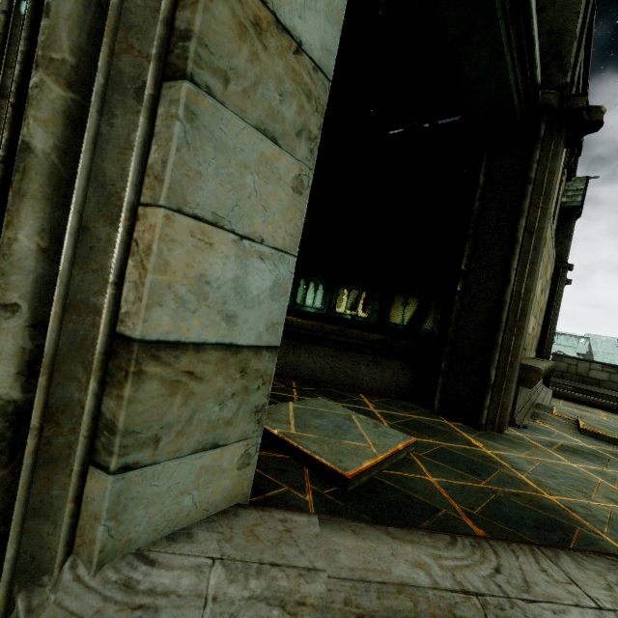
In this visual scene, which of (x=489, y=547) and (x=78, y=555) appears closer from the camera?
(x=78, y=555)

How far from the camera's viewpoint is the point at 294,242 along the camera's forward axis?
1.04 m

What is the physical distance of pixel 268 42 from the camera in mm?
850

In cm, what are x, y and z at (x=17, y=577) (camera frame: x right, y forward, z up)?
(-69, 73, -64)

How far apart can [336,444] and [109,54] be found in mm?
2258

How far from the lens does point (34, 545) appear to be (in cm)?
74

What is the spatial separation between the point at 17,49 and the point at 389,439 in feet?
18.4

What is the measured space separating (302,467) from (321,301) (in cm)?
2047

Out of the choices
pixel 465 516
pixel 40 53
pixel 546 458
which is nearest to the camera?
pixel 40 53

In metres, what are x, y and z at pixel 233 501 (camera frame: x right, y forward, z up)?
(-0.25, 1.01, -0.63)

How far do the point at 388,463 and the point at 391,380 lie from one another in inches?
91.5

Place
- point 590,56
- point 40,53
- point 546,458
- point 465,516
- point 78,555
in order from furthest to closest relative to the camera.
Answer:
point 590,56 > point 546,458 > point 465,516 > point 78,555 > point 40,53

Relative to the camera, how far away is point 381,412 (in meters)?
3.57

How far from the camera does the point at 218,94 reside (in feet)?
2.51

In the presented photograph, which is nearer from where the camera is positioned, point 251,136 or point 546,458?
point 251,136

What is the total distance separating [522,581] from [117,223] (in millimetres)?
1515

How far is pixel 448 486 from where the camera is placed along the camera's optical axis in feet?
7.07

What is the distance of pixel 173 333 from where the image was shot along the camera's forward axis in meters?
0.77

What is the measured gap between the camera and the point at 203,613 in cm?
73

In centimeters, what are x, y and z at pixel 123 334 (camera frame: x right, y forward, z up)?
(-44, 73, -6)

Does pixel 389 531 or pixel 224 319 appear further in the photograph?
pixel 389 531

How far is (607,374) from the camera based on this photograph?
42.9 feet

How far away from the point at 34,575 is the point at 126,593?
9.5 inches
